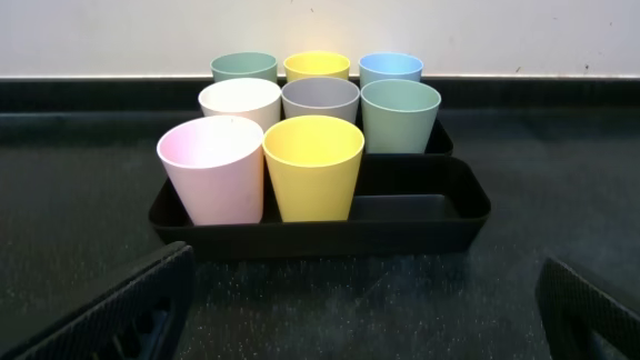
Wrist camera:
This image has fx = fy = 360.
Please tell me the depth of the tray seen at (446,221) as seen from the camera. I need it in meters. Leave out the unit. 0.265
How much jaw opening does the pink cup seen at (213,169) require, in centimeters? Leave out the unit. 6.6
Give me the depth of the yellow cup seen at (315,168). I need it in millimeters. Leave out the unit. 239
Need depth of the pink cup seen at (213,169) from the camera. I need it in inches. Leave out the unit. 9.3
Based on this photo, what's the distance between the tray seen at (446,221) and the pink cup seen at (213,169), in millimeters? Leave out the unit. 167
